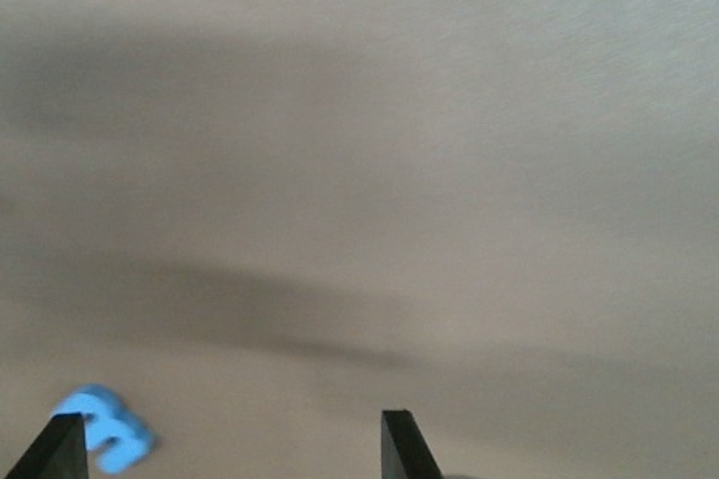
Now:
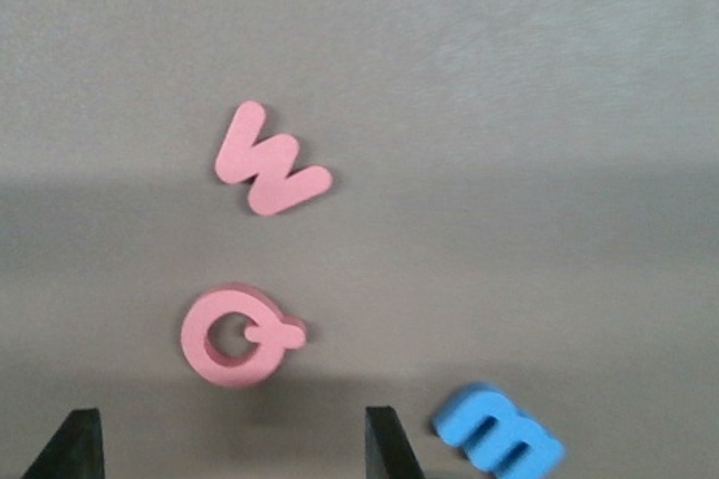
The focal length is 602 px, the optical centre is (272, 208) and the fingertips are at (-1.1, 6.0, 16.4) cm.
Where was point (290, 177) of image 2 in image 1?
out of view
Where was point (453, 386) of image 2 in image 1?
[70, 384]
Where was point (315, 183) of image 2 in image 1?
out of view
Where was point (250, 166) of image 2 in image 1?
out of view
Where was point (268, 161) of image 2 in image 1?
out of view
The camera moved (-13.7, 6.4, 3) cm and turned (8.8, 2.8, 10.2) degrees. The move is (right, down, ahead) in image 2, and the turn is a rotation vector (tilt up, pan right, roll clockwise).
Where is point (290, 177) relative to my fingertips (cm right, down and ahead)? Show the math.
Match in image 1: out of view, so can't triangulate
Estimated depth ≈ 18.3 cm
Right of the camera = (x − centre x) × depth / focal length = (290 − 272) × 18.3 / 602 = 0.5 cm
Down from the camera = (y − centre y) × depth / focal length = (177 − 208) × 18.3 / 602 = -0.9 cm
Offset = (right, down, depth) − fingertips = (0.5, -0.9, 18.3) − (-1.1, 6.0, 16.4) = (1.6, -6.9, 1.9) cm
Between the fingers? no
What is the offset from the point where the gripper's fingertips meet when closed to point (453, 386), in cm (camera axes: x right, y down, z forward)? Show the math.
Match in image 1: (70, 384)
Lens distortion: small
With the camera's turn undone = (70, 384) rotated by (-8.8, -2.8, -10.2) degrees = (69, 533)
Disparity in x = 69 − 453 = -384 px
Pixels from centre = 69 − 272 = -203 px
Depth = (focal length × move right − pixels from centre × move ahead) / disparity = (602 × (-13.7) − (-203) × 3) / (-384) = (-8247.4 − (-609)) / (-384) = -7638.4 / (-384) = 19.9 cm
Right of the camera = (x − centre x) × depth / focal length = (453 − 272) × 19.9 / 602 = 6.0 cm
Down from the camera = (y − centre y) × depth / focal length = (386 − 208) × 19.9 / 602 = 5.9 cm
Offset = (right, down, depth) − fingertips = (6.0, 5.9, 19.9) − (-1.1, 6.0, 16.4) = (7.1, -0.1, 3.5) cm
Between the fingers? no
